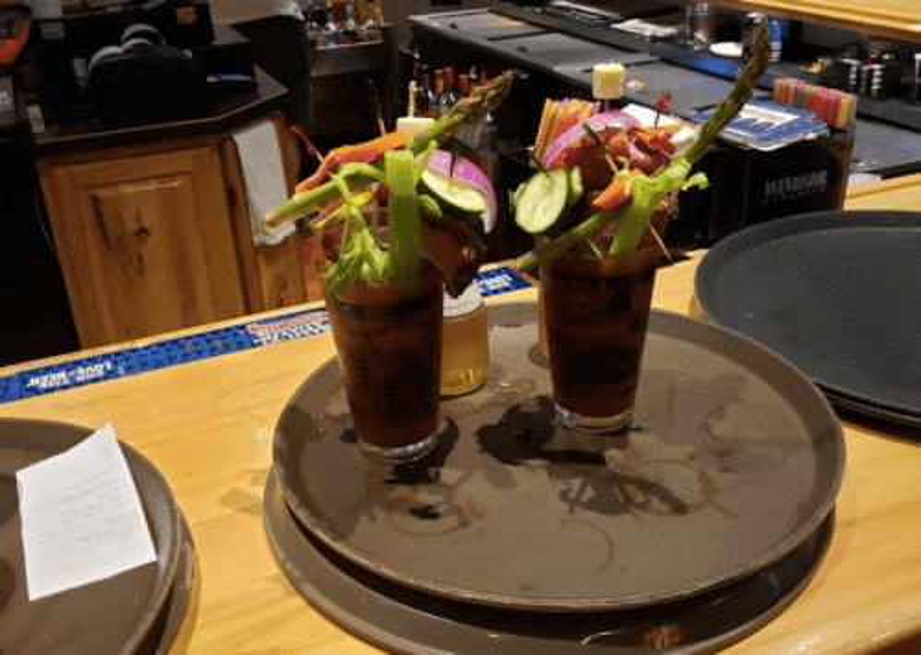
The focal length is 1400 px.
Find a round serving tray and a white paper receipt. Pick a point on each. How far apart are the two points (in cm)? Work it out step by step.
Round serving tray: at (573, 486), depth ≈ 99.8 cm
White paper receipt: at (82, 517), depth ≈ 99.5 cm
Difference across the image ≈ 35.0 cm
Depth difference = 99.8 - 99.5 = 0.3 cm
Distance = sqrt(difference across the image^2 + depth difference^2) = sqrt(35.0^2 + 0.3^2) = 35.0 cm
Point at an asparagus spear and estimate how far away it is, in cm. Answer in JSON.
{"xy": [663, 176], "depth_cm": 93.9}
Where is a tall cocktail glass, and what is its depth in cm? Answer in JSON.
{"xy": [392, 362], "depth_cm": 99.4}
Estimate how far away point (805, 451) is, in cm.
102.2
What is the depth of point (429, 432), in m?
1.04
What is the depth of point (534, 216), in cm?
97.2
